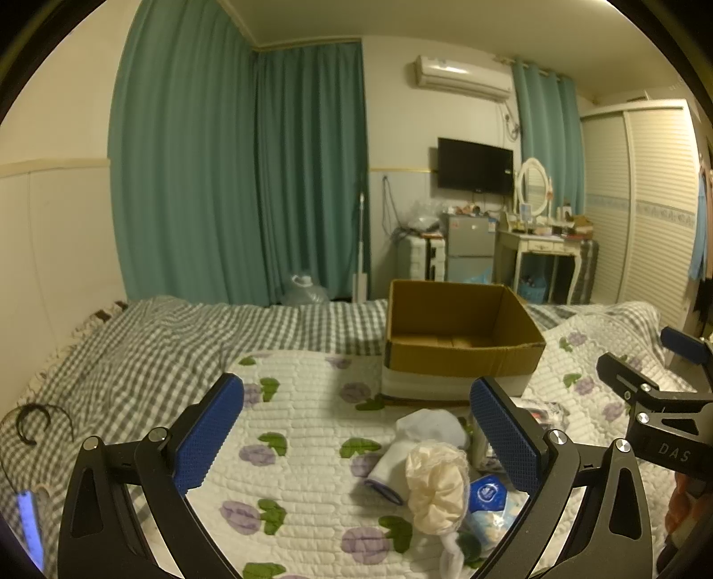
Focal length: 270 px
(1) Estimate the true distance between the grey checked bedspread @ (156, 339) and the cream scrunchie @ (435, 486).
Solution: approx. 47.6 centimetres
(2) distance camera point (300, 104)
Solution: approx. 184.1 centimetres
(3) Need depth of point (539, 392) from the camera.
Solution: approx. 35.5 centimetres
